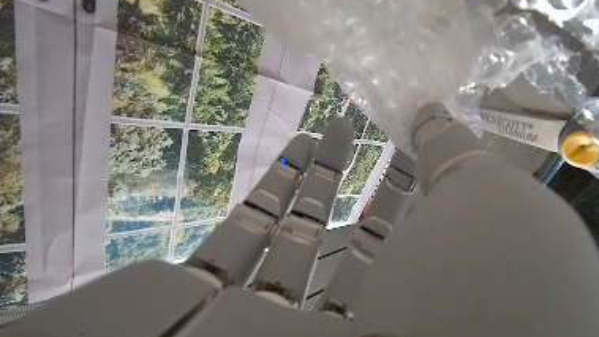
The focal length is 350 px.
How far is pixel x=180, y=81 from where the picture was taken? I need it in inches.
27.1 in.
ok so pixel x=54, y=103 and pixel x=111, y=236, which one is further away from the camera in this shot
Pixel x=111, y=236.
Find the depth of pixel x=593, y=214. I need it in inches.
43.0 in.
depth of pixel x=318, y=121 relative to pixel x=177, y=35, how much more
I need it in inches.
10.6 in.
